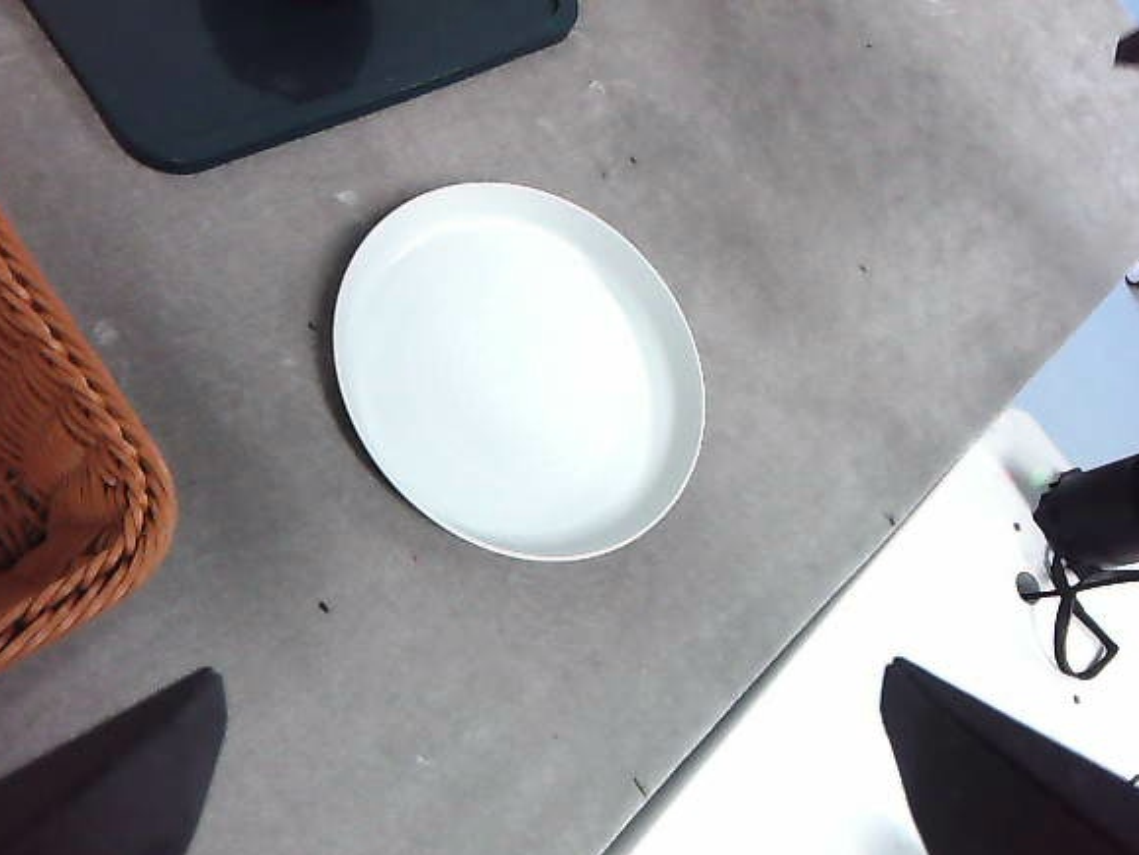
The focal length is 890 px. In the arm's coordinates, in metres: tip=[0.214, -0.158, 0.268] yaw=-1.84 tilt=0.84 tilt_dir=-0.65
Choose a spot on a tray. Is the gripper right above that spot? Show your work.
Tray: at (169, 79)
Where the gripper would land: (311, 795)
Gap right in the image: about -0.094 m
Gap up in the image: about 0.286 m
Image right, in the arm's axes = (cos(yaw), sin(yaw)) = (cos(-1.84), sin(-1.84)) = (-0.266, -0.964)
Image up, in the arm's axes = (-sin(yaw), cos(yaw)) = (0.964, -0.266)
Move = gap right * image right + gap up * image up = -0.094 * (-0.266, -0.964) + 0.286 * (0.964, -0.266) = (0.301, 0.015) m
Target = tip + move = (0.214, -0.158) + (0.301, 0.015) = (0.515, -0.143) m
Length of the move = sqrt(0.301^2 + 0.015^2) = 0.301 m
Lined up (within 0.02 m)? 0.301 >= 0.02, so no
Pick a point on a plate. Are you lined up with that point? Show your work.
Plate: at (517, 368)
Where the gripper would land: (311, 795)
Gap right in the image: about 0.074 m
Gap up in the image: about 0.192 m
Image right, in the arm's axes = (cos(yaw), sin(yaw)) = (cos(-1.84), sin(-1.84)) = (-0.266, -0.964)
Image up, in the arm's axes = (-sin(yaw), cos(yaw)) = (0.964, -0.266)
Move = gap right * image right + gap up * image up = 0.074 * (-0.266, -0.964) + 0.192 * (0.964, -0.266) = (0.165, -0.122) m
Target = tip + move = (0.214, -0.158) + (0.165, -0.122) = (0.379, -0.280) m
Length of the move = sqrt(0.165^2 + (-0.122)^2) = 0.205 m
Lined up (within 0.02 m)? 0.205 >= 0.02, so no
